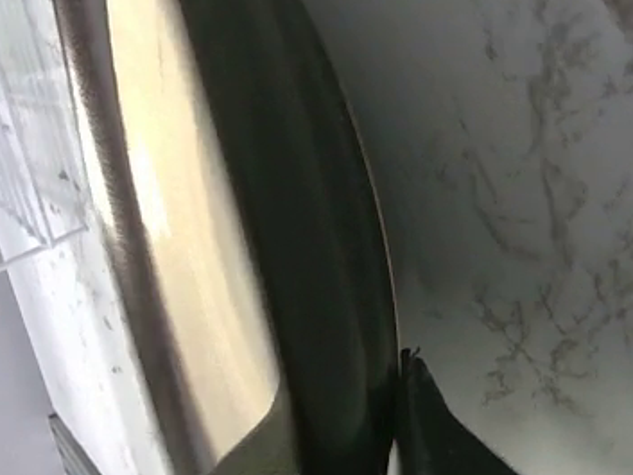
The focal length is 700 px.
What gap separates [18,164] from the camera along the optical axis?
495mm

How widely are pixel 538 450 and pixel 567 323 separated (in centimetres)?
3.3

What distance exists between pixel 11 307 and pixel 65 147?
47.3cm

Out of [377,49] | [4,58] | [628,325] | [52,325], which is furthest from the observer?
[52,325]

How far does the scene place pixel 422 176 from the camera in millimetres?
148

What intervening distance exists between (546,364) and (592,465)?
2.1cm

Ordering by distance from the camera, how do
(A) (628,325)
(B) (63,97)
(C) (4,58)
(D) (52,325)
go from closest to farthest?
(A) (628,325) < (B) (63,97) < (C) (4,58) < (D) (52,325)

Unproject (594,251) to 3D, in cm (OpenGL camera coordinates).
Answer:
(4.7, -0.2, -11.5)

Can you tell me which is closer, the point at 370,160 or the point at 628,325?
the point at 628,325

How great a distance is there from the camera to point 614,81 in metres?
0.104

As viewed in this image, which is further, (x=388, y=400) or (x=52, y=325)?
(x=52, y=325)

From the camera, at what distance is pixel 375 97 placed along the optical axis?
0.153m

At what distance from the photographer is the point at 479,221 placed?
0.137 metres

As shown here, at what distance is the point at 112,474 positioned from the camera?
0.598 metres

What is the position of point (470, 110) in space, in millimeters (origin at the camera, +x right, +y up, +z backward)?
(29, 24, -130)

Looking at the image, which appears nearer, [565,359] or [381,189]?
[565,359]

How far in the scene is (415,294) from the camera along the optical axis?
0.162 metres

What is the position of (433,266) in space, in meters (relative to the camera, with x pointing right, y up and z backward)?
(0.026, -0.006, -0.153)

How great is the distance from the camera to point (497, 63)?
4.79 inches

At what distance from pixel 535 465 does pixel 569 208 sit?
59mm

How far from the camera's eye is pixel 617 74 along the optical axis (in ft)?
0.337

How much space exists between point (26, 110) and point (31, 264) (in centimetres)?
19.6

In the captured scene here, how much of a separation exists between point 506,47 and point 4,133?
1.517ft
